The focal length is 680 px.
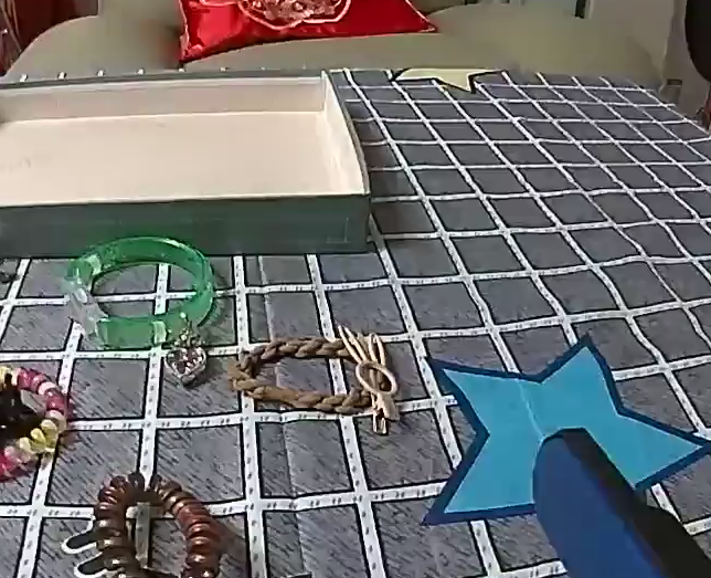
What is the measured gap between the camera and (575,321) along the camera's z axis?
33.1cm

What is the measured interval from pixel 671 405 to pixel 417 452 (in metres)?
0.124

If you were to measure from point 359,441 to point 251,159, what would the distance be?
0.812 feet

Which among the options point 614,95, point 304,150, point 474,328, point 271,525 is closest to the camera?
point 271,525

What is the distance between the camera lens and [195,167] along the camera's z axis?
1.425 ft

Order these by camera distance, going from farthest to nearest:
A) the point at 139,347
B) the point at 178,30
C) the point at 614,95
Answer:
the point at 178,30, the point at 614,95, the point at 139,347

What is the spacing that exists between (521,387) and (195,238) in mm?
181

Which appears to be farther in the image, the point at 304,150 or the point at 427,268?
the point at 304,150

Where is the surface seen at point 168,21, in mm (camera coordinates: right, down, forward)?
(-345, -508, 1183)

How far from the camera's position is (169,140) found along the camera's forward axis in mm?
466

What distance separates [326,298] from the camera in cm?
33.3

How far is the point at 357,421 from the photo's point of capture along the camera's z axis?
10.61 inches

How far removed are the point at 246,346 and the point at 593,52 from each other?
868 mm

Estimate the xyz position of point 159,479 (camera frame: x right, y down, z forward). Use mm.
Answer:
(-68, 69, 229)

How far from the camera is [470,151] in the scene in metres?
0.488

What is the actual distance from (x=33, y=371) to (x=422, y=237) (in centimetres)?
22.3

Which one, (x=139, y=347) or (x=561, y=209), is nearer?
(x=139, y=347)

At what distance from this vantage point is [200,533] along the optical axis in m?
0.199

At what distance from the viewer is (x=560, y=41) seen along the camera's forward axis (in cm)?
99.2

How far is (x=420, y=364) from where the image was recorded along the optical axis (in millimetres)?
299

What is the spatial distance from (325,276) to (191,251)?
0.227 ft

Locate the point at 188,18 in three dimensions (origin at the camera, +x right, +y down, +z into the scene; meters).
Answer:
(-0.272, -0.454, 1.051)
